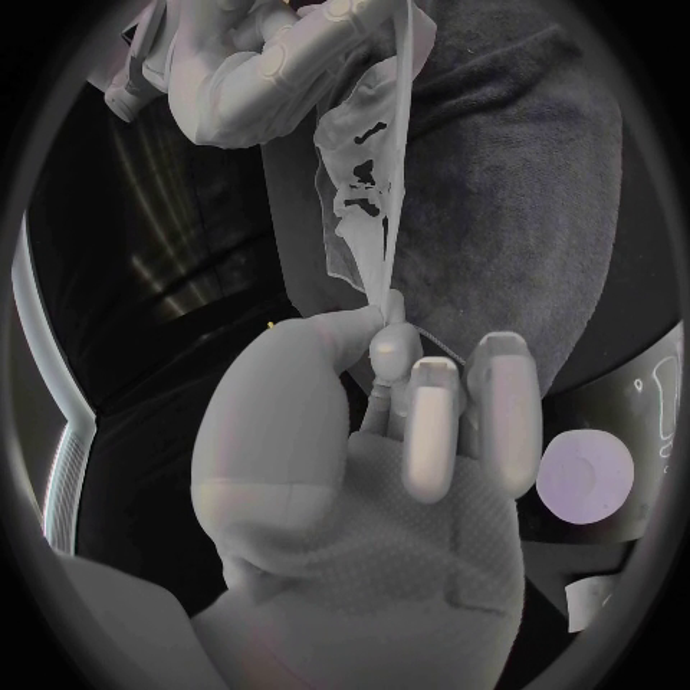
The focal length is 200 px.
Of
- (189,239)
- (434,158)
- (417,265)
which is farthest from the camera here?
(189,239)

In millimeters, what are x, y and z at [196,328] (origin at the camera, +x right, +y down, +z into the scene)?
(-968, -97, 1038)

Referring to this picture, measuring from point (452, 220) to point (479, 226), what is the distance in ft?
0.07

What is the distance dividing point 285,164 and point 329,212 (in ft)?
0.61

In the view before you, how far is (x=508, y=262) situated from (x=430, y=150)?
0.288ft

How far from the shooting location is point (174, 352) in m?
1.02

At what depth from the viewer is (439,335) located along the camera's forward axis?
17.1cm

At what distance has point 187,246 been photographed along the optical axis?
76.4 centimetres

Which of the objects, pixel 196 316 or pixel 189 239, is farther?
pixel 196 316

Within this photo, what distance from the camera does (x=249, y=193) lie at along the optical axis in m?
0.79

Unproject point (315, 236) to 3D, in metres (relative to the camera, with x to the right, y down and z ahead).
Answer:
(-0.054, -0.154, 0.318)

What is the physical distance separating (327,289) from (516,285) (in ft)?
0.98

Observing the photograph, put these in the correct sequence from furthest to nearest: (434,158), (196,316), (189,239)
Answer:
1. (196,316)
2. (189,239)
3. (434,158)

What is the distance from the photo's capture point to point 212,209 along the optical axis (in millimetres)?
735

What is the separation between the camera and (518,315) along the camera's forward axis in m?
0.10

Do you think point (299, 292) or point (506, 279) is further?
point (299, 292)

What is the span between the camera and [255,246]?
3.198 ft

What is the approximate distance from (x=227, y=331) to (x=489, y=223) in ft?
4.35

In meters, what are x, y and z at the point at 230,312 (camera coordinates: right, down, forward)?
(-0.741, -0.177, 1.115)

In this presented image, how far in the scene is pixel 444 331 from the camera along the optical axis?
16.3 cm

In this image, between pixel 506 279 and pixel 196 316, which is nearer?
pixel 506 279

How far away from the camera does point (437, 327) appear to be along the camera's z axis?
16.9 cm

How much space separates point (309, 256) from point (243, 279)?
2.940 ft
